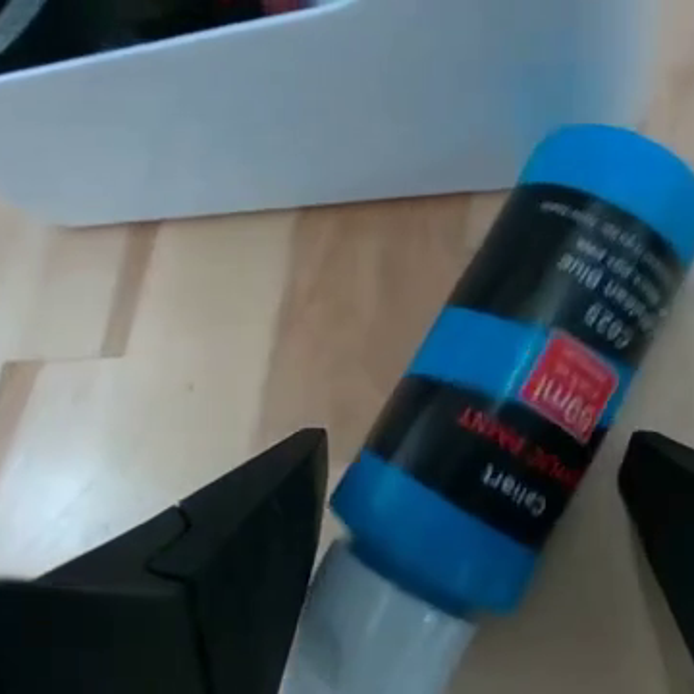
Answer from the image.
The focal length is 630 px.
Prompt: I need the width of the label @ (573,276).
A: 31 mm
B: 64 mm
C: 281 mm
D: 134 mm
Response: A: 31 mm

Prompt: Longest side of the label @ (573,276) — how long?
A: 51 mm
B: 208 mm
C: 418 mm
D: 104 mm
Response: A: 51 mm

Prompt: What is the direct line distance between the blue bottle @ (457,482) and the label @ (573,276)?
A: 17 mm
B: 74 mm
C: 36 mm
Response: C: 36 mm

